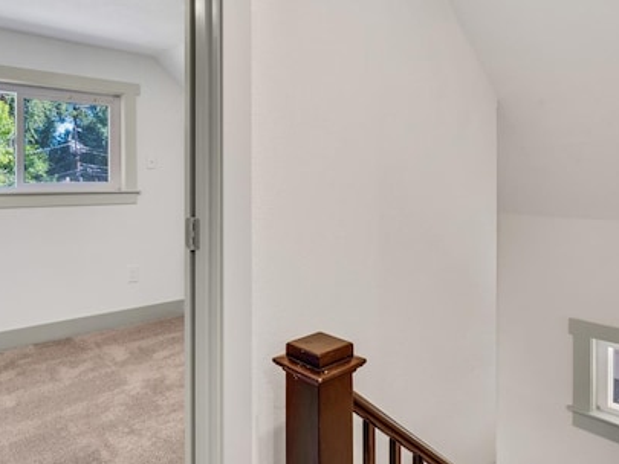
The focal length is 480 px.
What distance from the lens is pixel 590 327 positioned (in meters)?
2.80

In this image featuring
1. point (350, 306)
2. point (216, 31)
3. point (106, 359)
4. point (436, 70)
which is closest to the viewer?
point (216, 31)

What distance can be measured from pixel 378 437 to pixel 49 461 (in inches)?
58.7

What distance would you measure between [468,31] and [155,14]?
1.94 meters

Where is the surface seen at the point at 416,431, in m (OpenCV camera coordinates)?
(0.41, 0.77, 1.92)

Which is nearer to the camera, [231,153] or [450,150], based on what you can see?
[231,153]

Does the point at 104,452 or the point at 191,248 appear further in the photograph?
the point at 104,452

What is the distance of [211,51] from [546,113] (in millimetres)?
1775

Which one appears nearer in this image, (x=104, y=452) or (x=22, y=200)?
(x=104, y=452)

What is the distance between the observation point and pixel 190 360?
127cm

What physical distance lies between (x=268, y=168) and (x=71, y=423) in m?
1.98

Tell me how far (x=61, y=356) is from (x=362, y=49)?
2925 mm

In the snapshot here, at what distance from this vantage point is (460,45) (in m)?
2.04

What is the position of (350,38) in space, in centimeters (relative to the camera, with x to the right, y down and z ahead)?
(13, -62, 149)

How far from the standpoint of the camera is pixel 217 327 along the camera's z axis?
118 cm

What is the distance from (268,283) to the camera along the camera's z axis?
1.30 m

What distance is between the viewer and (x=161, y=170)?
159 inches

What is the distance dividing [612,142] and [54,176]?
361cm

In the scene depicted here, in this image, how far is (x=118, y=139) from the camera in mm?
3802

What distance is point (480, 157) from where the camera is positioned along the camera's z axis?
219 cm

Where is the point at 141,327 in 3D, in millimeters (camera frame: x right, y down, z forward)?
(-1391, 779, 3898)

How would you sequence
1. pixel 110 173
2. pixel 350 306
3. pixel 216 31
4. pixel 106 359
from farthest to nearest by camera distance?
1. pixel 110 173
2. pixel 106 359
3. pixel 350 306
4. pixel 216 31

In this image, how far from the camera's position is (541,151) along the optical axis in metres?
2.49
